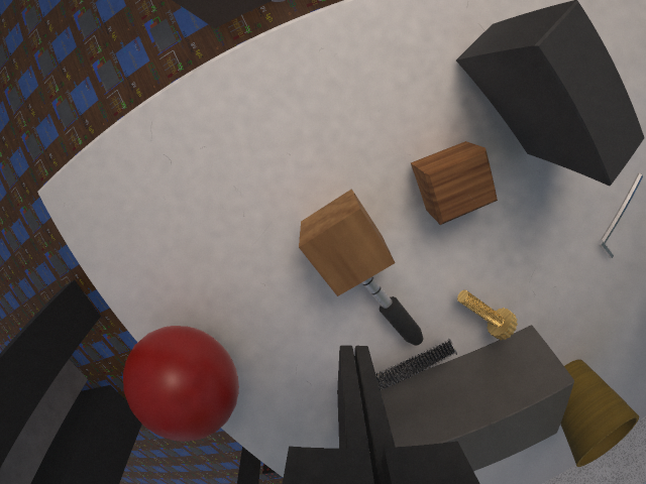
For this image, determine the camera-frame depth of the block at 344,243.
0.129 m
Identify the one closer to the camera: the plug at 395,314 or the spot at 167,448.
the plug at 395,314
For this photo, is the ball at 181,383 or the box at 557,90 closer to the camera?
the box
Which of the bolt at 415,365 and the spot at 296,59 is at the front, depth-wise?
the spot at 296,59
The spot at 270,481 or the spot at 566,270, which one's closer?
the spot at 566,270
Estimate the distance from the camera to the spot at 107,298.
0.172 m
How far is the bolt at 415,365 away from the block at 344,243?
0.098 m
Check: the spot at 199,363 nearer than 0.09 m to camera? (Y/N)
N
